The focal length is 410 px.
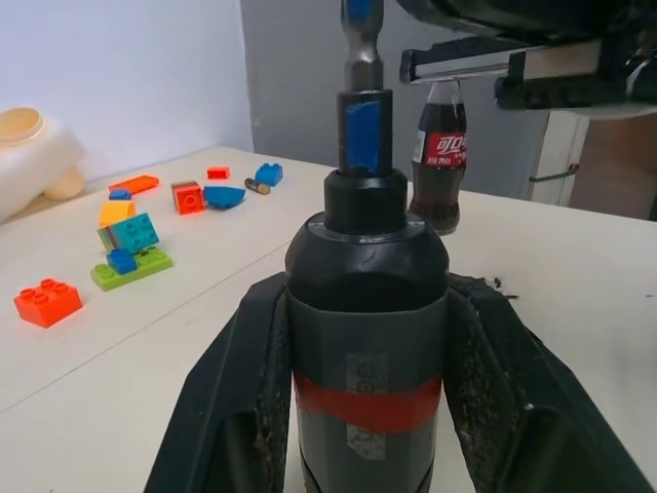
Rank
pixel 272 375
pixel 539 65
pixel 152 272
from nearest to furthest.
pixel 272 375 < pixel 539 65 < pixel 152 272

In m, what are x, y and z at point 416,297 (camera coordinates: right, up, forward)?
(0.016, -0.008, 0.074)

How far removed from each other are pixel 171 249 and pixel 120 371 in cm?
17.6

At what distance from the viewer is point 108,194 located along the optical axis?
1.856ft

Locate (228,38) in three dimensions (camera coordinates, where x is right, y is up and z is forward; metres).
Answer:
(-0.190, 0.414, 0.784)

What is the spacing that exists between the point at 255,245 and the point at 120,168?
14.97 inches

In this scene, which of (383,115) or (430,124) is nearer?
(383,115)

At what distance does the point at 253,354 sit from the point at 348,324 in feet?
0.06

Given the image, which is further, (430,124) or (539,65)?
(430,124)

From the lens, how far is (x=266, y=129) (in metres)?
0.89

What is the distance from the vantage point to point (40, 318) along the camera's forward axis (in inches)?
11.52

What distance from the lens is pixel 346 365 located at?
77mm

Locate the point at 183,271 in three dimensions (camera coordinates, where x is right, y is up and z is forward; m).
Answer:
(-0.130, -0.019, 0.371)

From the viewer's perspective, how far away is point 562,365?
0.212ft

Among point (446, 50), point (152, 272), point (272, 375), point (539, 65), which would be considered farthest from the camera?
point (152, 272)

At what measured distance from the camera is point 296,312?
8.1 centimetres

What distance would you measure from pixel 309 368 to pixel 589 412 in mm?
49

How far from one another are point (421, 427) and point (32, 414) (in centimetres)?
23.6

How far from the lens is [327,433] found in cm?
8.7

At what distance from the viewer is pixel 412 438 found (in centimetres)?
8.5

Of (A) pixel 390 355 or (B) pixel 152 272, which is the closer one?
(A) pixel 390 355

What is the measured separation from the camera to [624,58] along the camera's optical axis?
0.266 feet

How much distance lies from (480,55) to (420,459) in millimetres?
113
